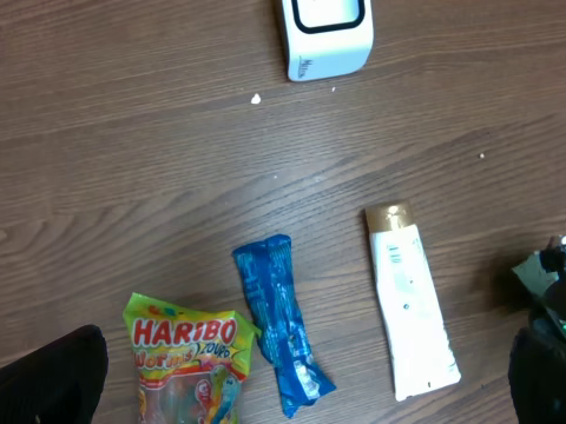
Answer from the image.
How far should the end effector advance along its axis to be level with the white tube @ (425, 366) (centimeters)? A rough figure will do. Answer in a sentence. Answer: The fingertips would draw even with the white tube @ (425, 366) after a forward move of 23 centimeters.
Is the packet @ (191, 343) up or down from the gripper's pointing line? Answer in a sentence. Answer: For pointing at the packet @ (191, 343), the required vertical shift in the gripper frame is down.
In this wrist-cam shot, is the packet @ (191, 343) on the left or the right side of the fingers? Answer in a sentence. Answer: The packet @ (191, 343) lies to the gripper's left.
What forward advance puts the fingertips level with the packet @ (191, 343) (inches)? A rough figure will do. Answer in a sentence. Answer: The approach-axis offset between the TCP and the packet @ (191, 343) is 8 inches.
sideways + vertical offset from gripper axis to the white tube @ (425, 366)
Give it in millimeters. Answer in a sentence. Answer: In gripper coordinates, pointing the fingers straight at the white tube @ (425, 366) calls for a shift of 133 millimeters right and 259 millimeters down.
